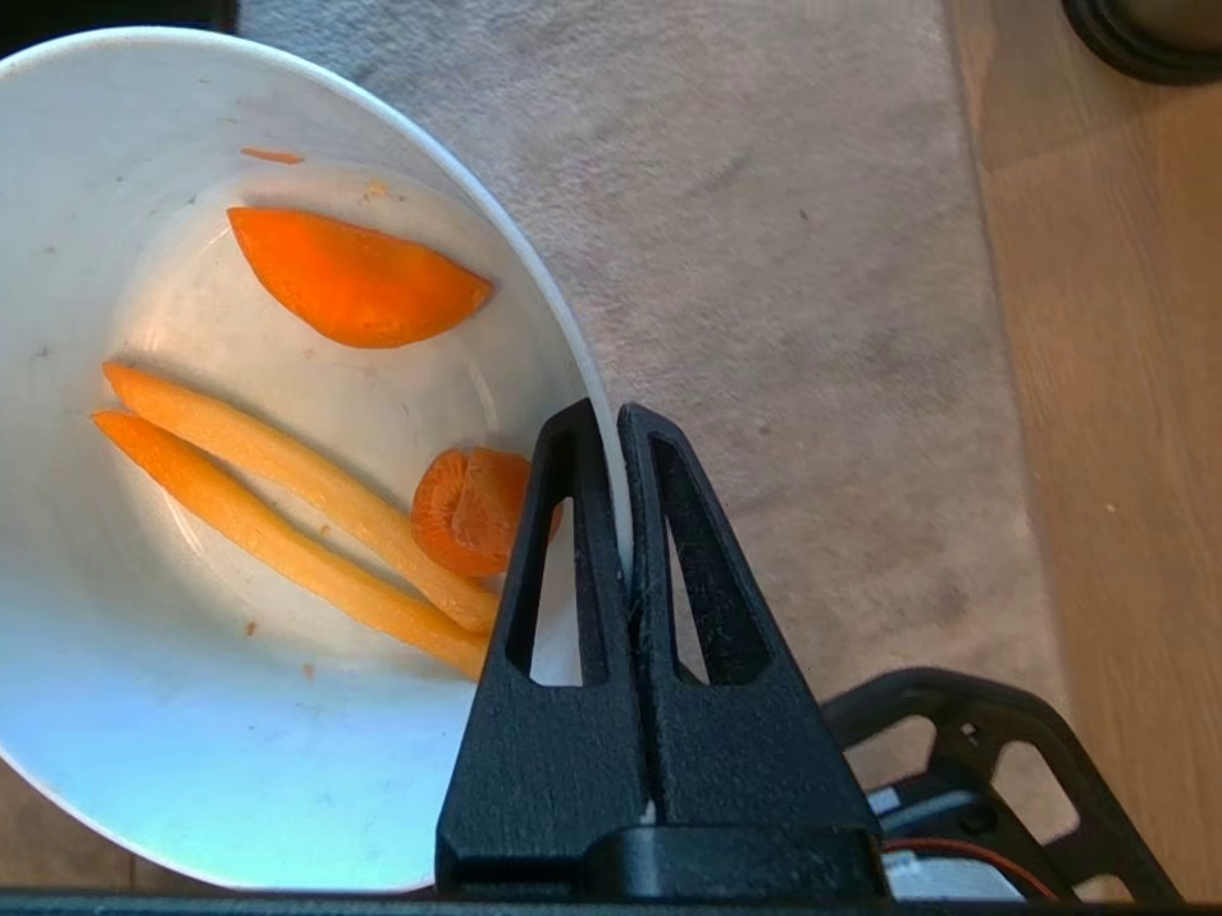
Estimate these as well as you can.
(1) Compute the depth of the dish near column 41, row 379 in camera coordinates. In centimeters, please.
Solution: Depth: 14.4 cm.
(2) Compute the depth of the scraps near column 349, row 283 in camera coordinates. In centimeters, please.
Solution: Depth: 13.9 cm.
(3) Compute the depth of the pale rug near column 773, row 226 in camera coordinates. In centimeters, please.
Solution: Depth: 71.9 cm.
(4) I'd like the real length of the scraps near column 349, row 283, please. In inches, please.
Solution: Best guess, 1.6 in.
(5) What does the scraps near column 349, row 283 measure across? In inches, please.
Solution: I'd estimate 0.8 in.
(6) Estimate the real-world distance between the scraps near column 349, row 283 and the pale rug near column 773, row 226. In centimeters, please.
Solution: Somewhere around 64.9 cm.
